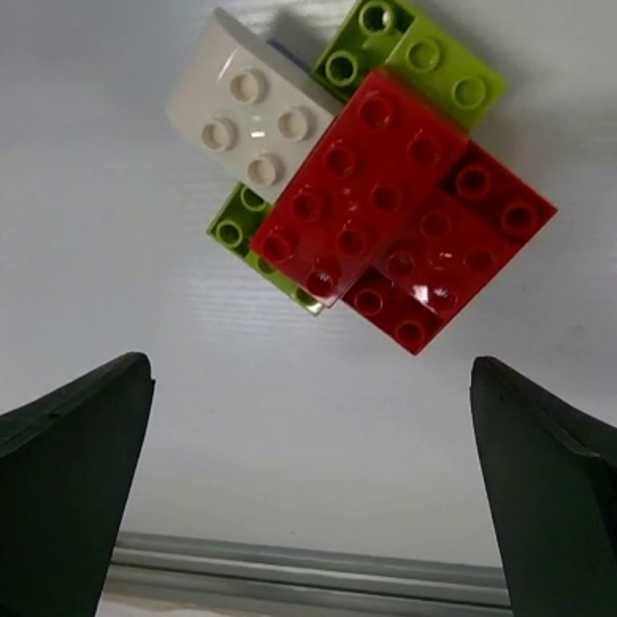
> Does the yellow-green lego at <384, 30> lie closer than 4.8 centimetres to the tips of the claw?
No
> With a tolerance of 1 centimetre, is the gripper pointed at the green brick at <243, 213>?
No
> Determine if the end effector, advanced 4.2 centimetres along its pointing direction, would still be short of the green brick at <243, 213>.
Yes
